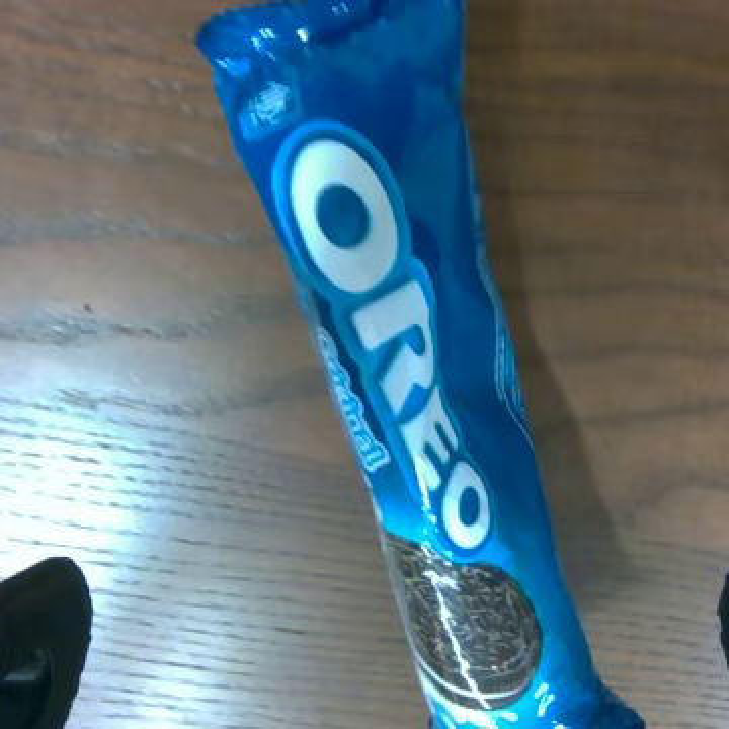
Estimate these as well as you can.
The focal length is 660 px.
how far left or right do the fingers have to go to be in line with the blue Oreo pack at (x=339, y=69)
Laterally, the blue Oreo pack at (x=339, y=69) lies away from the gripper tips by 1cm to the left.
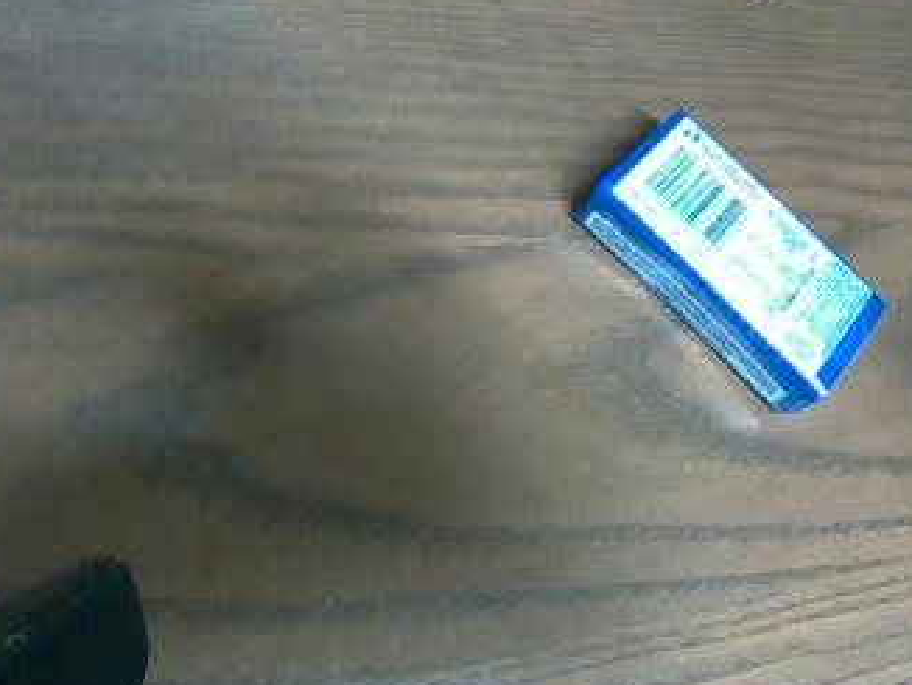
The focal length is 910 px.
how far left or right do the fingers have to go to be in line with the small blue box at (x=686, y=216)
Laterally, the small blue box at (x=686, y=216) lies away from the gripper tips by 3cm to the right.
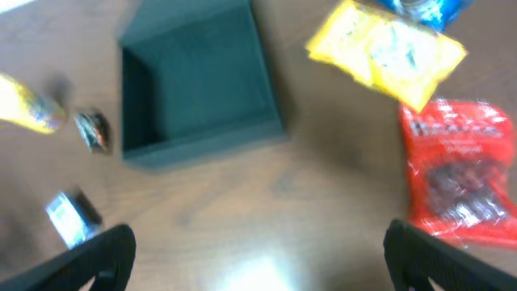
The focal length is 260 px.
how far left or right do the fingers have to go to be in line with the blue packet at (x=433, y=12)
Laterally, the blue packet at (x=433, y=12) lies away from the gripper tips by 23cm to the right.
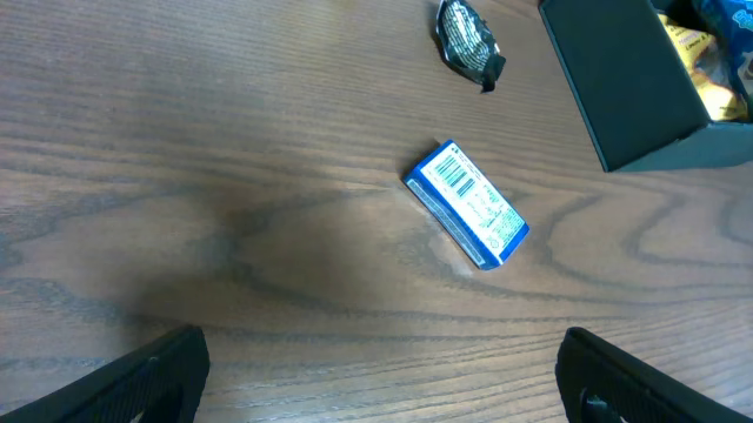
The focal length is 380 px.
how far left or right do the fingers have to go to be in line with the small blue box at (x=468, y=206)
Laterally, the small blue box at (x=468, y=206) lies away from the gripper tips by 5cm to the right.
